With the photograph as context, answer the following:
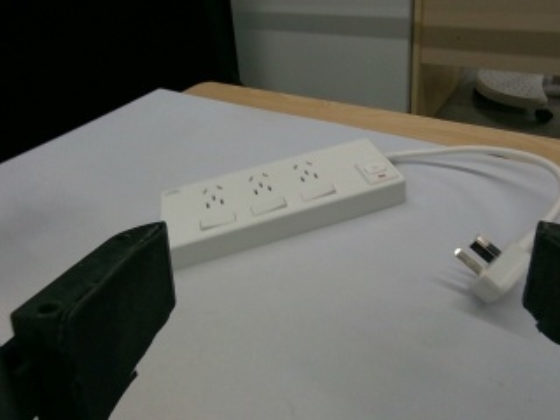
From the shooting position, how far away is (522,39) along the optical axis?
1168mm

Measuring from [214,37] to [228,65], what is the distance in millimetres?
123

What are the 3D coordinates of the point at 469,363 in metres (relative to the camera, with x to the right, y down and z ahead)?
(0.112, 0.090, 0.214)

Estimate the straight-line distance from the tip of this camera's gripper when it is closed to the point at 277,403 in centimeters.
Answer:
15.1

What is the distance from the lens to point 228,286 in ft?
0.973

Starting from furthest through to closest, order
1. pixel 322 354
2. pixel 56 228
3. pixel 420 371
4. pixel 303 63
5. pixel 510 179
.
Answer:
pixel 303 63
pixel 56 228
pixel 510 179
pixel 322 354
pixel 420 371

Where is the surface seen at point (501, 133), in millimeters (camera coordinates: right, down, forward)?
(266, -92, 434)

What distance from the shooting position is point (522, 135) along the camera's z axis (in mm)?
422

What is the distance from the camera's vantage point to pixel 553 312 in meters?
0.081

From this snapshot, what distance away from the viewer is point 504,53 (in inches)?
48.07

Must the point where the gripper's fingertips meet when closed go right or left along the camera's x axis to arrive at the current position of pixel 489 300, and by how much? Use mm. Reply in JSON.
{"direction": "right", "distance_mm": 115}

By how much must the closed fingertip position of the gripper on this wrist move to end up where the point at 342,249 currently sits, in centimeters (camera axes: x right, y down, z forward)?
(3.2, 2.5, 19.4)

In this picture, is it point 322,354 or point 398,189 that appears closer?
point 322,354

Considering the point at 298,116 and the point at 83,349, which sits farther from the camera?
the point at 298,116

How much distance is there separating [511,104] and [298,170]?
1600 mm

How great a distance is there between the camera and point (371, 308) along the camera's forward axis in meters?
0.256

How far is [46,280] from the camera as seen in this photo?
0.338 m

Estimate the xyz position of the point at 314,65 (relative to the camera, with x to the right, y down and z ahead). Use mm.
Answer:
(149, -622, 1629)

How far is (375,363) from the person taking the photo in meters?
0.225

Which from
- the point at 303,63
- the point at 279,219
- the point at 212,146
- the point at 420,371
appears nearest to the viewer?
the point at 420,371

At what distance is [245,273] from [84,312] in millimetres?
242

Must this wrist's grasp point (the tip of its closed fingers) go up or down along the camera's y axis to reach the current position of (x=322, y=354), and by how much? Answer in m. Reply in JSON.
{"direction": "down", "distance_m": 0.084}

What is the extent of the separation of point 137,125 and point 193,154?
0.503ft

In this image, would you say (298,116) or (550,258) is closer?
(550,258)

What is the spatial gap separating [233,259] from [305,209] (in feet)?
0.237

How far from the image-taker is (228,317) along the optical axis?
273 mm

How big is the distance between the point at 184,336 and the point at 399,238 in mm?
178
